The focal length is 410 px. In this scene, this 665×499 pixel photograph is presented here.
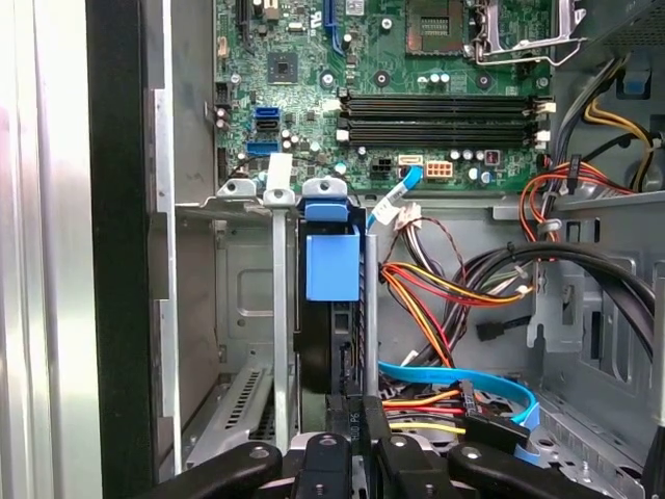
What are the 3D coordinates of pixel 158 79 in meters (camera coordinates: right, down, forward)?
(-0.063, -0.063, 0.147)

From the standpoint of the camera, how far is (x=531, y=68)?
295 mm

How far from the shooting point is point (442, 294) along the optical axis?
0.816 ft

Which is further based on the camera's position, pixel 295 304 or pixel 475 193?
pixel 475 193

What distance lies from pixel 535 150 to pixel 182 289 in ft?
0.870

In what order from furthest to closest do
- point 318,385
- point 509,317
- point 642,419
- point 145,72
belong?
point 509,317, point 642,419, point 318,385, point 145,72

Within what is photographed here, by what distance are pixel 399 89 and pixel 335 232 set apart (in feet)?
0.592

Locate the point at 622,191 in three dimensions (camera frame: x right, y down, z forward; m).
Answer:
(0.187, -0.041, 0.262)

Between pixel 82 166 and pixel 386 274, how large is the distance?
0.805 feet

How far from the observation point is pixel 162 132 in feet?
0.486

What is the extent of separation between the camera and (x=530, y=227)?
301 millimetres

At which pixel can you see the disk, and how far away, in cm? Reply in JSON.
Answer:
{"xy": [329, 303], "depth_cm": 16.7}

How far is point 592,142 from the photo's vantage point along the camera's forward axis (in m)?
0.314

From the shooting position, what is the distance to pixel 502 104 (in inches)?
11.62

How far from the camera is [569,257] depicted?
0.242m

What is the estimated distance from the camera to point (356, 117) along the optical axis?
293mm

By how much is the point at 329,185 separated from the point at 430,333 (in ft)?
0.430
